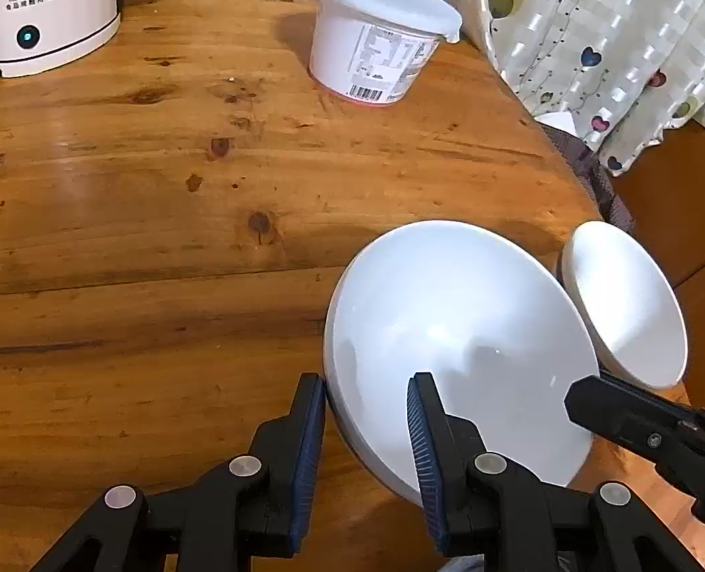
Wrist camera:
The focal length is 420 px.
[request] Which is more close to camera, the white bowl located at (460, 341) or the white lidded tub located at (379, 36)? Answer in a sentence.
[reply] Pretty sure it's the white bowl.
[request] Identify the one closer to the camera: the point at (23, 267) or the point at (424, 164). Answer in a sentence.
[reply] The point at (23, 267) is closest.
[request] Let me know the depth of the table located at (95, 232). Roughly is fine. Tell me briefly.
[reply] Around 188 millimetres.
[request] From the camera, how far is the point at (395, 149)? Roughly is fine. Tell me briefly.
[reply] 294 millimetres.
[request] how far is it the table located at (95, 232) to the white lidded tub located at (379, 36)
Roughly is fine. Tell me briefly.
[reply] About 221 millimetres, straight-line.
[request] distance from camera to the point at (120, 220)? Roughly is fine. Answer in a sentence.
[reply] The camera is 196 millimetres from the point at (120, 220).
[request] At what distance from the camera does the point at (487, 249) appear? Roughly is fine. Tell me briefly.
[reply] Depth: 165 millimetres.
